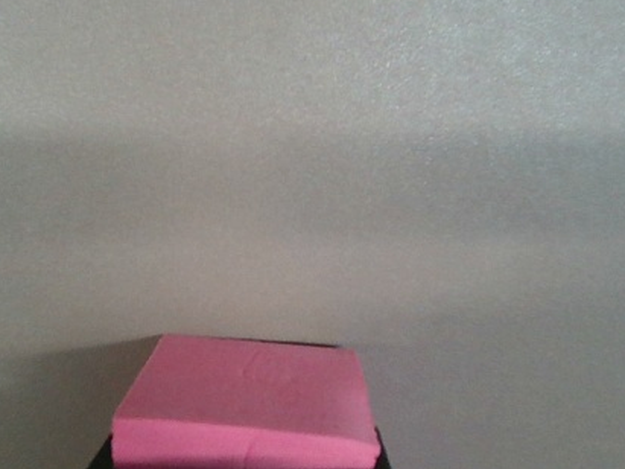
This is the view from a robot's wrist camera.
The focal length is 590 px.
how far behind the spot at pixel (78, 105), depth-wise, is the spot at pixel (464, 252)? Round it. Say it as you would aloud.
three centimetres
What's the range from the camera to the spot at pixel (209, 216)? Round it. Say it as you would aloud.
seventeen centimetres
Does the spot at pixel (154, 81) sit beyond the 40 centimetres mark from the camera? (Y/N)
N
What depth would a depth sensor at the camera report for the spot at pixel (187, 242)? Round it. Say it as you would aloud.
seventeen centimetres
The spot at pixel (526, 58) — depth? Round it. Say it as you would aloud.
eighteen centimetres
Let me know the depth of the spot at pixel (536, 67). Round it. Say it as you would aloud.
eighteen centimetres
